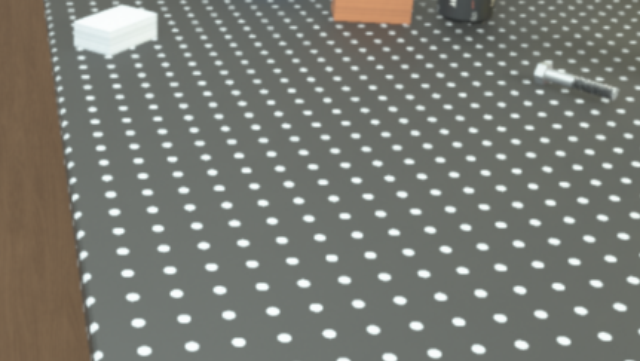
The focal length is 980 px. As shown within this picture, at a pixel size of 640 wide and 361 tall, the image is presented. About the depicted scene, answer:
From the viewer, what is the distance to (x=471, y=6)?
1093mm

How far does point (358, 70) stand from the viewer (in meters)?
0.943

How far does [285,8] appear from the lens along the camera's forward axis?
1.114 meters

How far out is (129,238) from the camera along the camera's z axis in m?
0.624

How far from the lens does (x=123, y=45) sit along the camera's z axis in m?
0.942

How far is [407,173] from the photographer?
29.40 inches

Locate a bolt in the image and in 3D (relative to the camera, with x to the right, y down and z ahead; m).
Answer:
(572, 82), at (0.233, -0.092, 0.927)
